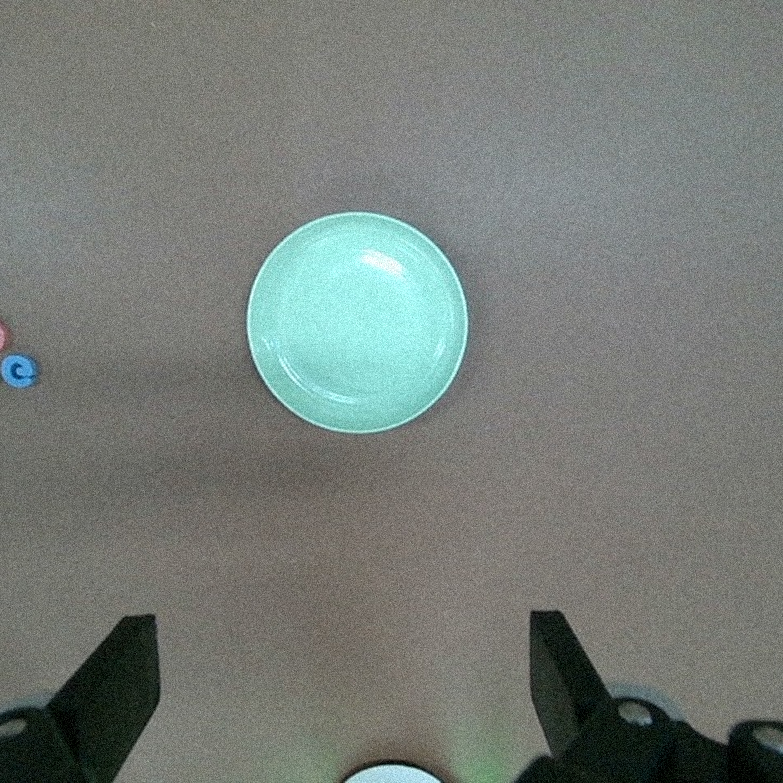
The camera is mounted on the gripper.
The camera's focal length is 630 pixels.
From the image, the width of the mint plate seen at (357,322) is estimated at 7.8 inches.
